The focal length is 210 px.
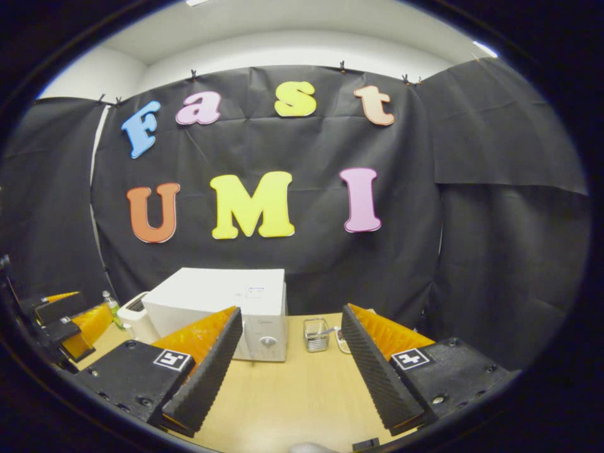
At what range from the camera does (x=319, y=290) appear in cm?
90.9

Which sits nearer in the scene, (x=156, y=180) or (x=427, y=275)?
(x=156, y=180)

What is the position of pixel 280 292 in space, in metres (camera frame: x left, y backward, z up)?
(0.059, -0.557, -0.220)

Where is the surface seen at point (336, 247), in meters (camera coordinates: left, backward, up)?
(-0.157, -0.884, -0.106)

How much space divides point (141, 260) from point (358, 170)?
47.14 inches

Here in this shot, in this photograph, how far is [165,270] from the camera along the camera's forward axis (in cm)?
82.6

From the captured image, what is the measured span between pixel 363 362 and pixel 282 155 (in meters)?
0.879

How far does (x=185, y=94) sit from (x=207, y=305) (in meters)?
1.120

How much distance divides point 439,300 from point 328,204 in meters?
0.838

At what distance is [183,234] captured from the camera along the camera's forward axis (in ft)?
2.681

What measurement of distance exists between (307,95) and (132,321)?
127.6 cm

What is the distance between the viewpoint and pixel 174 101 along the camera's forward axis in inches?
26.96

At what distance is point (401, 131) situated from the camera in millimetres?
810

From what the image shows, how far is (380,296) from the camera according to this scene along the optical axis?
3.025 ft

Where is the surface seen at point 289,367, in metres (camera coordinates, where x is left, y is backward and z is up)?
(0.027, -0.473, -0.485)

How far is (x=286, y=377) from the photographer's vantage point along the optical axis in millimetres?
426

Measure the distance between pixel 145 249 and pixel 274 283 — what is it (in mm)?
734

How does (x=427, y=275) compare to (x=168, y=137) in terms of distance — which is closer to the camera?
(x=168, y=137)

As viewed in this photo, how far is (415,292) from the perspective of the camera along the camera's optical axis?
923mm

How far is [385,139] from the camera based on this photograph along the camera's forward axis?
82.4 cm
